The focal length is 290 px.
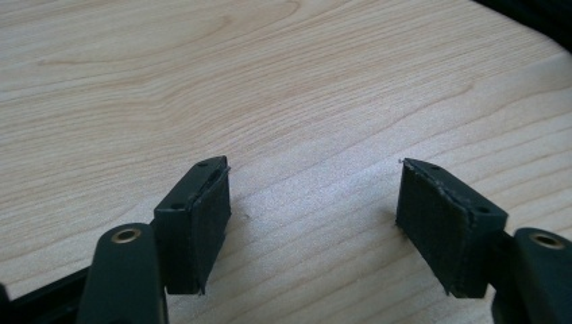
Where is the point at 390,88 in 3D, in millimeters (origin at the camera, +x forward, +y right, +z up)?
(138, 49, 35)

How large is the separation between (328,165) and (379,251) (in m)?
0.037

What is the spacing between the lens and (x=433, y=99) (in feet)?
0.443

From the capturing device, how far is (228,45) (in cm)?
15.3

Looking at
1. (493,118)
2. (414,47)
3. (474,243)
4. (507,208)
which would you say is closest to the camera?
(474,243)

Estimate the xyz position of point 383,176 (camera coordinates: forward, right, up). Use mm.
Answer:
(115, 38, -5)

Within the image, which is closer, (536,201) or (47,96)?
(536,201)

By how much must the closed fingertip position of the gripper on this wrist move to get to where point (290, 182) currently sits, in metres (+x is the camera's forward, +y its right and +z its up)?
(0.000, -0.008, -0.001)

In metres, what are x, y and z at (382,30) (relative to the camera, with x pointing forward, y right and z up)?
(0.160, 0.053, 0.072)

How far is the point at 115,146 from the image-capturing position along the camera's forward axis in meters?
0.121

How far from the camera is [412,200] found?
82 mm

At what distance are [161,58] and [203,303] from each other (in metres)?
0.118

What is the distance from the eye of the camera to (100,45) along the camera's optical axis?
0.153 m

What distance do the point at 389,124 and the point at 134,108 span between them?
11.4 cm

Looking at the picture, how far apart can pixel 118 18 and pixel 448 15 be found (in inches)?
7.41

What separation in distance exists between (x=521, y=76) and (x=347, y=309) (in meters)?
0.140

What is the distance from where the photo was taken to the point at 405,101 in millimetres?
134

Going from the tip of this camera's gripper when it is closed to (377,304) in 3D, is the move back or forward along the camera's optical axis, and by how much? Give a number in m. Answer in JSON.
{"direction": "back", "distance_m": 0.021}

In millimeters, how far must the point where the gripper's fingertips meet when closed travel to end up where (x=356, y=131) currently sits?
32

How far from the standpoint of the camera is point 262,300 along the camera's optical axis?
93 mm

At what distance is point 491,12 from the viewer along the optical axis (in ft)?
0.551

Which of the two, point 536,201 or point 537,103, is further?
point 537,103

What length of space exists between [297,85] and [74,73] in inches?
4.30

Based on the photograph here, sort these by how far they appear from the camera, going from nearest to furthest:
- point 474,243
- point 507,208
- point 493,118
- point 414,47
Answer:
point 474,243, point 507,208, point 493,118, point 414,47

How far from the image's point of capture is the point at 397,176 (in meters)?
0.115

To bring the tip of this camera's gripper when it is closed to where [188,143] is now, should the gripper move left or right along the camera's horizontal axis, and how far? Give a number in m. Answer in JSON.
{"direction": "left", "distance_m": 0.051}

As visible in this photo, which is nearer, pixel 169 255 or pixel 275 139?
pixel 169 255
